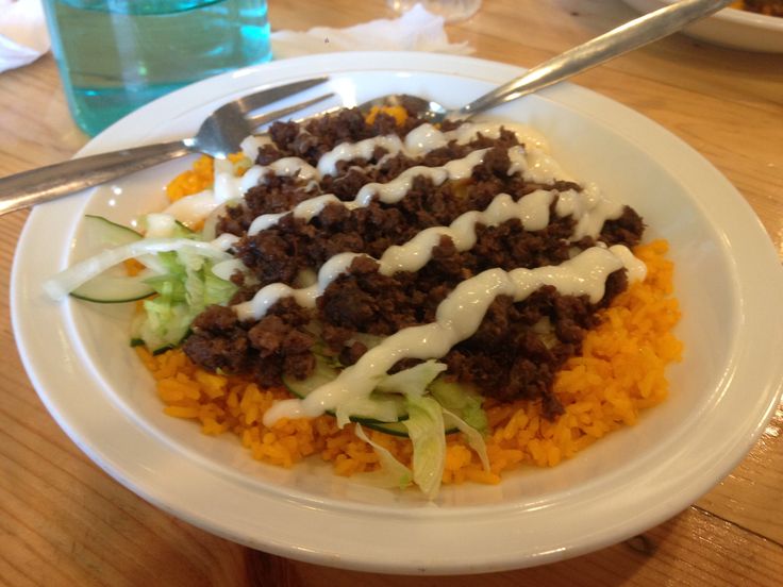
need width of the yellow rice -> 16.5 cm.
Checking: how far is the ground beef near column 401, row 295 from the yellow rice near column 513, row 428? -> 5.6 cm.
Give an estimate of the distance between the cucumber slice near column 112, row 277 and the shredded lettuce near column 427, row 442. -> 12.8 cm.
